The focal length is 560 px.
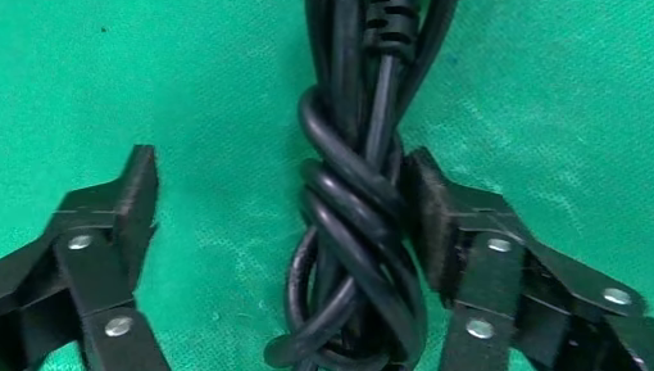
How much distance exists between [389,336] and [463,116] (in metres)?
0.073

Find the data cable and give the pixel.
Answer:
(362,171)

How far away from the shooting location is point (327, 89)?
15.0 cm

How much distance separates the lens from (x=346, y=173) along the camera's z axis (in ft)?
0.475

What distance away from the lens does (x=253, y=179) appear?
182mm

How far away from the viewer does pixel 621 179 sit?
0.185 meters

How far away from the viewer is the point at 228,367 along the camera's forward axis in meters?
0.189

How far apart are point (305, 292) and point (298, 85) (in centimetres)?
6.5

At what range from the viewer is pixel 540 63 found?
0.598 ft

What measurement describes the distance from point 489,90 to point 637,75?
4.3 cm

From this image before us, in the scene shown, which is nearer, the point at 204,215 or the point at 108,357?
the point at 108,357

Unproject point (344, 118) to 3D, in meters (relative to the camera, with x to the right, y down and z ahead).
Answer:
(0.004, -0.018, 0.148)

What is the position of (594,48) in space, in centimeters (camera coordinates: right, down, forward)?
(8.1, -4.3, 18.1)

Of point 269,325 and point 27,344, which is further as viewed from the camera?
point 269,325

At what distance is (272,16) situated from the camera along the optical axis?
0.176 m

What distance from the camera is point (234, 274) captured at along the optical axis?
0.186 meters

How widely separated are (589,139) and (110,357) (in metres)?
0.157
